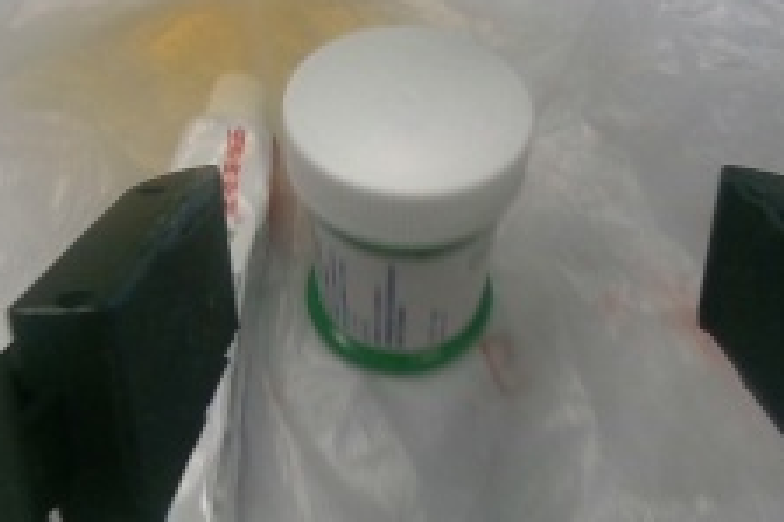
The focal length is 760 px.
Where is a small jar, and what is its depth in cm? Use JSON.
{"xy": [407, 110], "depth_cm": 11.9}
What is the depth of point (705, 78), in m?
0.20
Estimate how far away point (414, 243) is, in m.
0.12
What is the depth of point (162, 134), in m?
0.18
